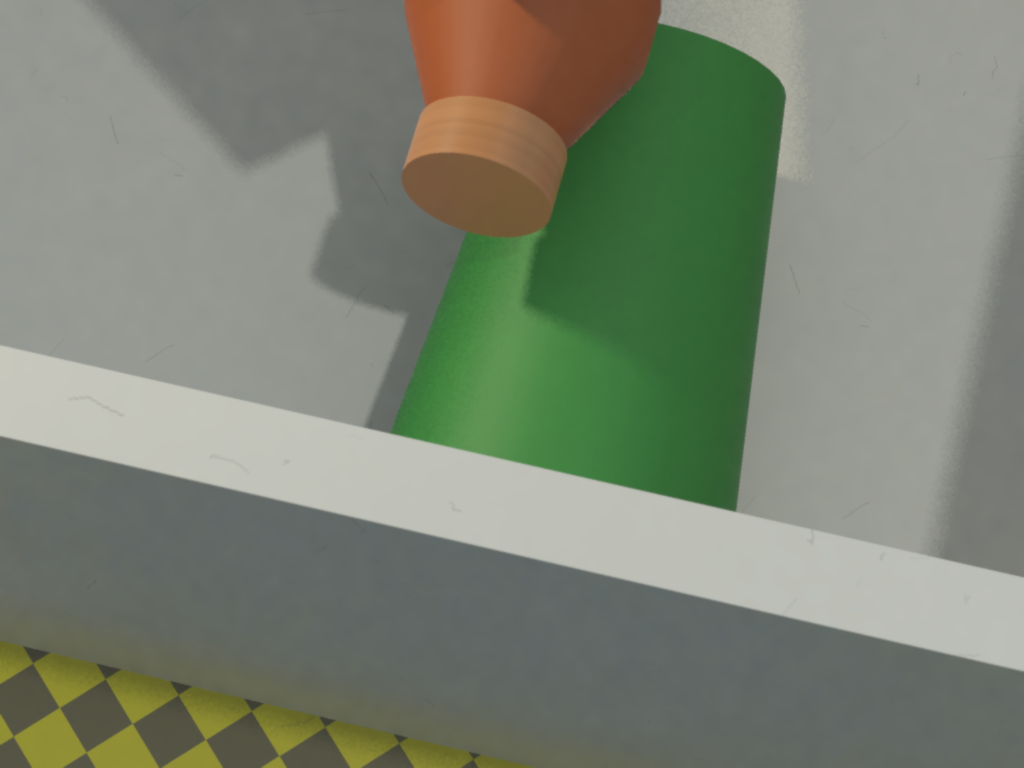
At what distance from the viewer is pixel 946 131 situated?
0.73m

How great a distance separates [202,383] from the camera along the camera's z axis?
0.72m

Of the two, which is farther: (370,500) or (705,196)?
(705,196)

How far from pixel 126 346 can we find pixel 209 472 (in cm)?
23.8

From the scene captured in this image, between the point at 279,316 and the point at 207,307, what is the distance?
1.6cm

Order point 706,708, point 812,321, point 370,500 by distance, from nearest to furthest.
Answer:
point 370,500 < point 706,708 < point 812,321

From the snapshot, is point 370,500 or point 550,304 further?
point 550,304

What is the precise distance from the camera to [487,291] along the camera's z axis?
65.4 centimetres

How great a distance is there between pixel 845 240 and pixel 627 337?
0.317 feet

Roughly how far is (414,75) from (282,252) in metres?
0.05

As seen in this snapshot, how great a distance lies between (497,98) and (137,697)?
0.553ft

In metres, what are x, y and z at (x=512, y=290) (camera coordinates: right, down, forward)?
(0.000, -0.019, 0.650)

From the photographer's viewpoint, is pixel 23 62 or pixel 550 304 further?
pixel 23 62

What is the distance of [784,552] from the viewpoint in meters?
0.48

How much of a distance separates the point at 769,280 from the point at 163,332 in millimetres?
136

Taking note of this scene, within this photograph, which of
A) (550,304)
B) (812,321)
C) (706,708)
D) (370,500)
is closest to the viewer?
(370,500)

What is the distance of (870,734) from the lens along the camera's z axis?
1.828 ft

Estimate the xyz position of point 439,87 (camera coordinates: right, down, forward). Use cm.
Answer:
(-1.4, -5.7, 62.6)

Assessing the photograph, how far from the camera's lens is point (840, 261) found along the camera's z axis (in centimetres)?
72.0

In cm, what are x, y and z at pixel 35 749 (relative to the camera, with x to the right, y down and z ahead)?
(-10.3, 7.9, 70.2)

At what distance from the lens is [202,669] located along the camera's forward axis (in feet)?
2.22

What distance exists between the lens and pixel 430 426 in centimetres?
64.6

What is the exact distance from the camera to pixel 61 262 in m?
0.73
